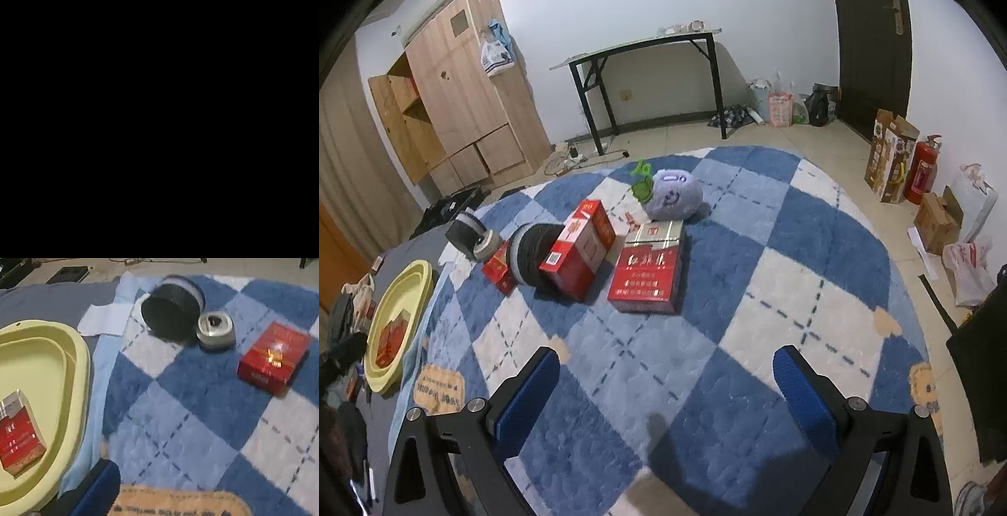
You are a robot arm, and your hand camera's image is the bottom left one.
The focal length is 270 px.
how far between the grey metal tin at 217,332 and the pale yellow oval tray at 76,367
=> Around 0.164 m, point to point.
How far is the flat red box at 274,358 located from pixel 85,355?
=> My estimate is 0.213 m.
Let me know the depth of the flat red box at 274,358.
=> Estimated at 0.275 m.
